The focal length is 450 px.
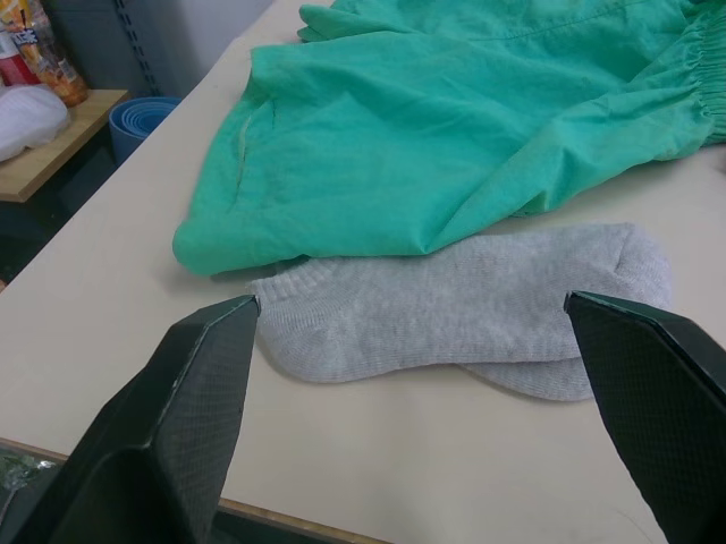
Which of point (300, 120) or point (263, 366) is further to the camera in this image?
point (300, 120)

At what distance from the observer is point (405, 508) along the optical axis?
15.0 centimetres

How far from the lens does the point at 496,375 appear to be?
172mm

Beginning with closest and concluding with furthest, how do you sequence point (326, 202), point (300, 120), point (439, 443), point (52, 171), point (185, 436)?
1. point (185, 436)
2. point (439, 443)
3. point (326, 202)
4. point (300, 120)
5. point (52, 171)

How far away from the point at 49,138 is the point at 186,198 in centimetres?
85.3

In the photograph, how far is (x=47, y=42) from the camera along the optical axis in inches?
36.82

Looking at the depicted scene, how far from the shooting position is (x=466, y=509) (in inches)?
5.67

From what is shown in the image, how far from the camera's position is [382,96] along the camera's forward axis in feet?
0.987

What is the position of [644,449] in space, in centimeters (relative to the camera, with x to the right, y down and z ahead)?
(4.7, 3.0, 7.4)

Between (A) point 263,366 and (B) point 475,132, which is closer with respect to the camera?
(A) point 263,366

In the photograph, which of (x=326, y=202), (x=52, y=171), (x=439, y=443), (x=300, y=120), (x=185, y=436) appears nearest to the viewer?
(x=185, y=436)

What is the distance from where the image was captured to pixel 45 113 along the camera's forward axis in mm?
896

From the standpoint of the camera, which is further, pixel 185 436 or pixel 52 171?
pixel 52 171

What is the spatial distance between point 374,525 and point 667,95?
281mm

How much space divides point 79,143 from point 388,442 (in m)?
1.014

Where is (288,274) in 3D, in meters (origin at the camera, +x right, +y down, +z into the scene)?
(-0.035, 0.002, 0.213)

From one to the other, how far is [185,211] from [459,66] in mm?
210

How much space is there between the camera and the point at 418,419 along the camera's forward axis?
6.57 inches

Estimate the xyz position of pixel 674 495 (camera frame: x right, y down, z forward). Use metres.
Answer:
(0.047, 0.034, 0.067)

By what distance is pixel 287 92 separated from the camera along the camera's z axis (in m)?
0.323

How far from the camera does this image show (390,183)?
0.238m

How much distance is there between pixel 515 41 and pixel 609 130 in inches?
5.40

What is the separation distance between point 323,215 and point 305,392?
8.5 cm
